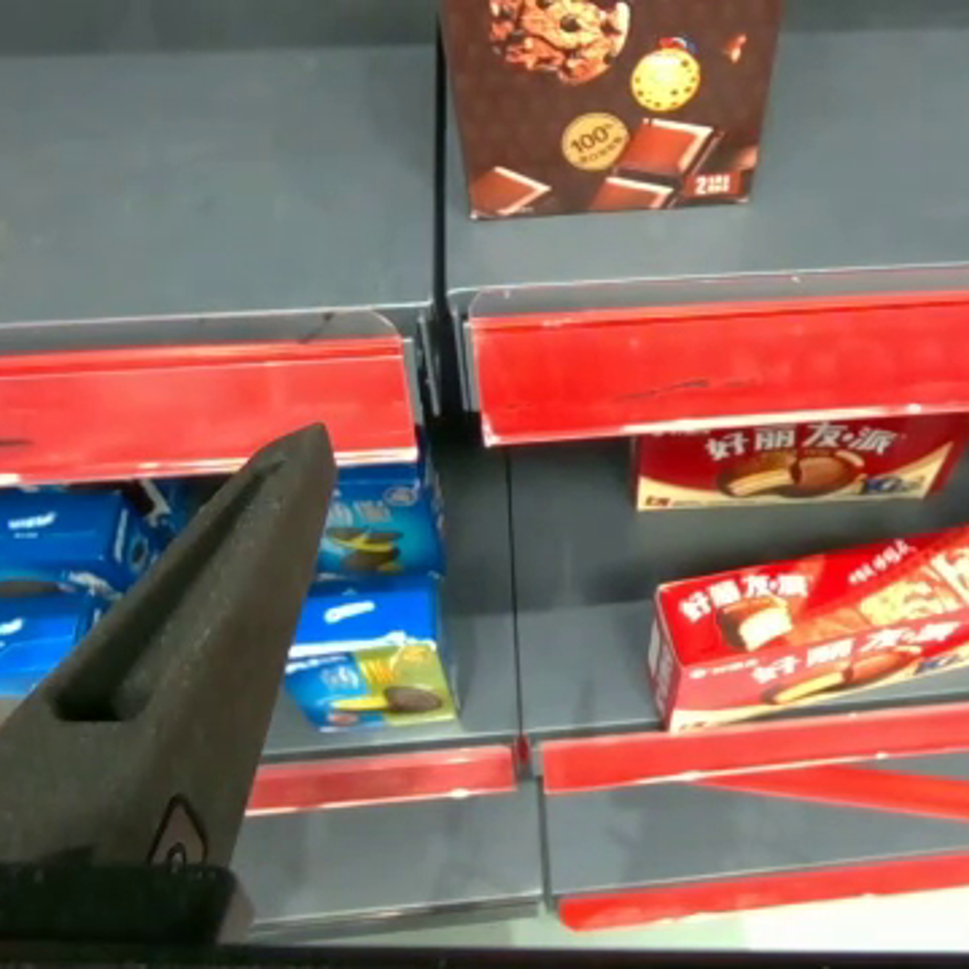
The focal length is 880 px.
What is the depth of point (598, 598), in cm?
68.6
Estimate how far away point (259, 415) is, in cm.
29.1
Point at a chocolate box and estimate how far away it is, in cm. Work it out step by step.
Pixel: (609, 90)
Edges: (456, 109), (763, 109)
Size in pixels = 763 - 456 = 307 px
True size ~ 10.3 cm
Distance = focal length * true size / size in pixels = 880 * 10.3 / 307 = 29.5 cm
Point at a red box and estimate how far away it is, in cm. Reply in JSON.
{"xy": [784, 633], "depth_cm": 56.0}
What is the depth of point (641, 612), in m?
0.68
